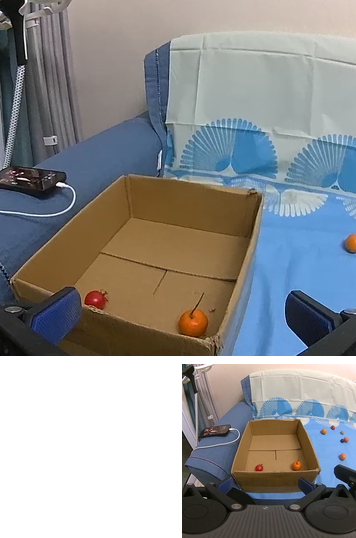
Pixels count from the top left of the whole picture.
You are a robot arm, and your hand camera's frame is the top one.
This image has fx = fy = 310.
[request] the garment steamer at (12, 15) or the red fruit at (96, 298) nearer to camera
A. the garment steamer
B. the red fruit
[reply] B
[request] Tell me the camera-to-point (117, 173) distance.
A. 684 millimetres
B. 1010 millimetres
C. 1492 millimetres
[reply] A
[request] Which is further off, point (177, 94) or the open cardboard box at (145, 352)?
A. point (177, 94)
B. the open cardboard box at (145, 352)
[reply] A
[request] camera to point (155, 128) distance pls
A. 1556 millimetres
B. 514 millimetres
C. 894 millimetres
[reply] C
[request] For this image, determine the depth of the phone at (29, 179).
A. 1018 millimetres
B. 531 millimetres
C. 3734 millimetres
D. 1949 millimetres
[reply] B
